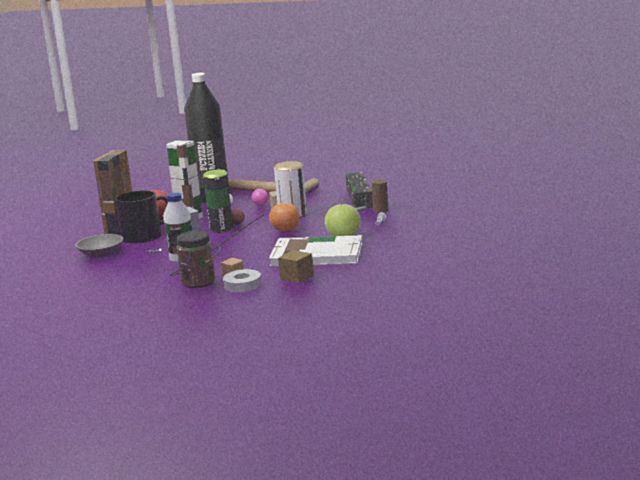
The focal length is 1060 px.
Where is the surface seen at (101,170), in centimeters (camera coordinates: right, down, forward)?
(-48.8, -15.5, 236.2)

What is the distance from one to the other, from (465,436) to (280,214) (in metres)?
0.978

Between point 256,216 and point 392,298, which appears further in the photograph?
point 256,216

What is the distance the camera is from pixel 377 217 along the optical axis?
7.700 feet

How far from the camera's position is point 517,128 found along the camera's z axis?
3083 millimetres

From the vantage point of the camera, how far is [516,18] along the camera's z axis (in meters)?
5.341

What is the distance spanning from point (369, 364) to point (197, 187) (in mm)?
936

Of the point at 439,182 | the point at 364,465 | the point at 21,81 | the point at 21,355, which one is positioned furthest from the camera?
the point at 21,81

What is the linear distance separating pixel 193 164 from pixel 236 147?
2.341 feet

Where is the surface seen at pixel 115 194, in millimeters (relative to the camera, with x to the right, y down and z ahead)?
(-462, -103, 2388)

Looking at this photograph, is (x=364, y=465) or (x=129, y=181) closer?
(x=364, y=465)

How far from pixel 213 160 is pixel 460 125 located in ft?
3.040

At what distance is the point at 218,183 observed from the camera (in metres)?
2.328

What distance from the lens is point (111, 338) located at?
1844 millimetres

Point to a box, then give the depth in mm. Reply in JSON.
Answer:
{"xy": [185, 173], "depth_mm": 2423}

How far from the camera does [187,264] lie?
2.026 meters

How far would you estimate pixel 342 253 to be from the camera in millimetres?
2115

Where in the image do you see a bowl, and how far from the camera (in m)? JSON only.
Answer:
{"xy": [99, 245], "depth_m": 2.325}

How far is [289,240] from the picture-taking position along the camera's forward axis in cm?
222.0
